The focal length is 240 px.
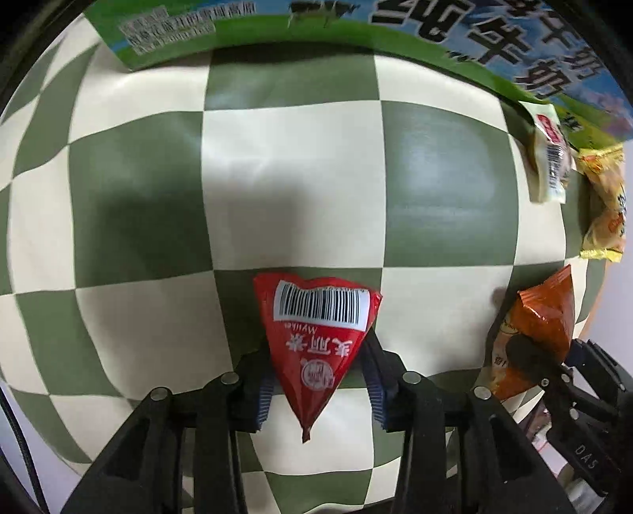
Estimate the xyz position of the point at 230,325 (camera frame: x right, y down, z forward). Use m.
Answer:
(-0.041, 0.029, 0.114)

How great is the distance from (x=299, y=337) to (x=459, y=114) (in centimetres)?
12.7

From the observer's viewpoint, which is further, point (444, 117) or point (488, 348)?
point (488, 348)

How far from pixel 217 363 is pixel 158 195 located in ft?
0.298

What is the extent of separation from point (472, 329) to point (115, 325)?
0.684ft

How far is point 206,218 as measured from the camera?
10.1 centimetres

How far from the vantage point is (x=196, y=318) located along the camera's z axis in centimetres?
11.1

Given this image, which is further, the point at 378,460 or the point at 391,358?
the point at 378,460

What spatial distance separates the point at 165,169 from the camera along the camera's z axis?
3.55 inches

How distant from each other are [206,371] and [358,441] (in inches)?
4.22

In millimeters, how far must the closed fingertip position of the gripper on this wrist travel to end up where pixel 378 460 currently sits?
118

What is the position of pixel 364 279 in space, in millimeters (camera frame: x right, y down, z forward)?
(23, 6, 110)

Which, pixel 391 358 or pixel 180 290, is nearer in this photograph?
pixel 391 358

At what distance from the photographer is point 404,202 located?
3.98 inches

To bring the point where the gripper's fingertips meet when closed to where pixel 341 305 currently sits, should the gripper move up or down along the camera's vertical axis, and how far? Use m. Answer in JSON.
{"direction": "up", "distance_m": 0.021}

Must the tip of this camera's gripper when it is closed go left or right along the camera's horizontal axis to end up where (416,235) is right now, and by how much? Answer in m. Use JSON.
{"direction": "right", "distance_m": 0.048}

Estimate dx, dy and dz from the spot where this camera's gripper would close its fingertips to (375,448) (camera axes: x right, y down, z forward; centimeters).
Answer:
(4.3, 9.2, 0.1)

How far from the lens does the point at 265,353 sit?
92 millimetres

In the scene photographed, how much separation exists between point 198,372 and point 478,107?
0.692ft

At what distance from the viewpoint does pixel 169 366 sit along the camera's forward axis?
113 mm

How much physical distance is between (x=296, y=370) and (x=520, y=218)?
14.3cm

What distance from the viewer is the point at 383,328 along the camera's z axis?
4.60 inches

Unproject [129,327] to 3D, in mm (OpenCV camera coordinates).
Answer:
(-102, 34, 105)

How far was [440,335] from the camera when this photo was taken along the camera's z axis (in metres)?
0.120

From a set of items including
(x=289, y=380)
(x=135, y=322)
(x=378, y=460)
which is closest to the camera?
(x=289, y=380)

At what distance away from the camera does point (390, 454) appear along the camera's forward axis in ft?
0.436

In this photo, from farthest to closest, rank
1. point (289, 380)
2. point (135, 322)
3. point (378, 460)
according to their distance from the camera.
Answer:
1. point (378, 460)
2. point (135, 322)
3. point (289, 380)
